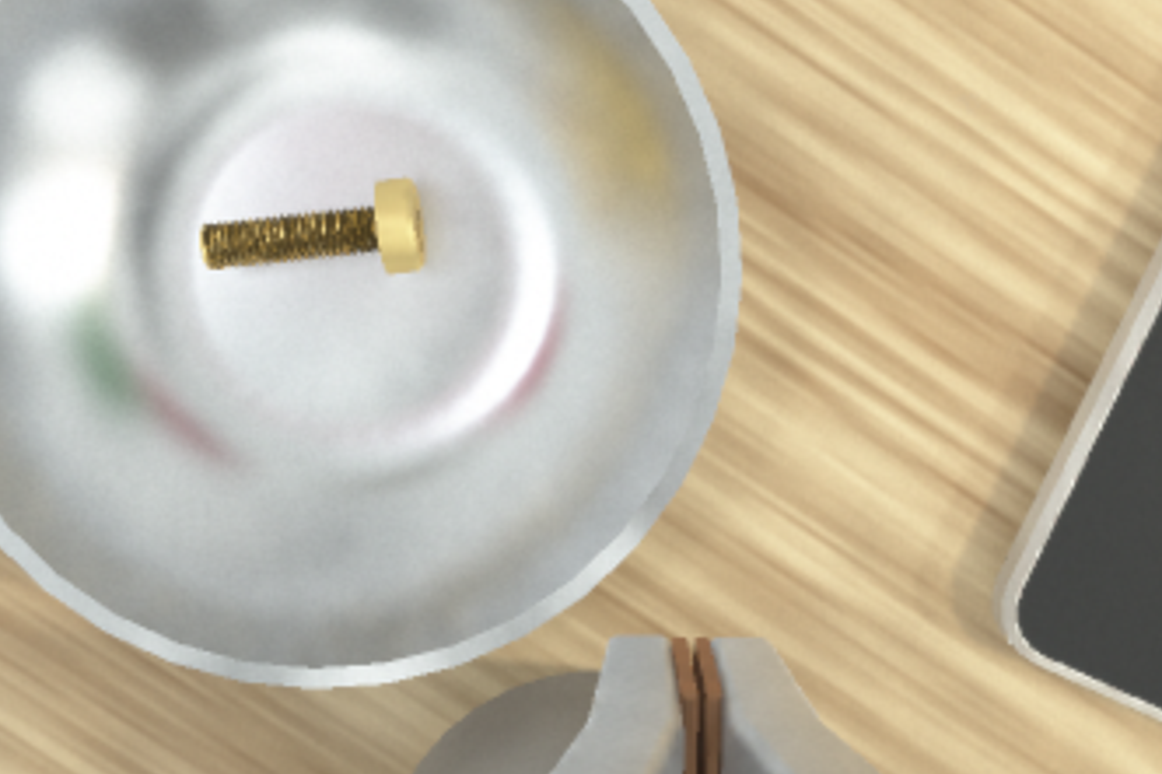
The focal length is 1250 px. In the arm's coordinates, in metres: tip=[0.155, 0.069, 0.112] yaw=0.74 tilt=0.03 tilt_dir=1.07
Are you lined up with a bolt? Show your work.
Bolt: pixel (327, 232)
Where the gripper would land: (642, 510)
Offset right in the image: about -0.052 m
Offset up in the image: about 0.047 m
Image right, in the arm's axes = (cos(yaw), sin(yaw)) = (cos(0.74), sin(0.74)) = (0.738, 0.674)
Image up, in the arm's axes = (-sin(yaw), cos(yaw)) = (-0.674, 0.738)
Move = offset right * image right + offset up * image up = -0.052 * (0.738, 0.674) + 0.047 * (-0.674, 0.738) = (-0.070, 0.000) m
Goal = tip + move = (0.155, 0.069) + (-0.070, 0.000) = (0.085, 0.069) m
Distance to move = sqrt((-0.070)^2 + 0.000^2) = 0.070 m
Lined up (within 0.02 m)? 0.070 >= 0.02, so no
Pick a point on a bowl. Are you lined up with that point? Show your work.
Bowl: pixel (330, 383)
Where the gripper would land: (642, 510)
Offset right in the image: about -0.053 m
Offset up in the image: about 0.022 m
Image right, in the arm's axes = (cos(yaw), sin(yaw)) = (cos(0.74), sin(0.74)) = (0.738, 0.674)
Image up, in the arm's axes = (-sin(yaw), cos(yaw)) = (-0.674, 0.738)
Move = offset right * image right + offset up * image up = -0.053 * (0.738, 0.674) + 0.022 * (-0.674, 0.738) = (-0.054, -0.019) m
Goal = tip + move = (0.155, 0.069) + (-0.054, -0.019) = (0.101, 0.050) m
Distance to move = sqrt((-0.054)^2 + (-0.019)^2) = 0.057 m
Lined up (within 0.02 m)? 0.057 >= 0.02, so no
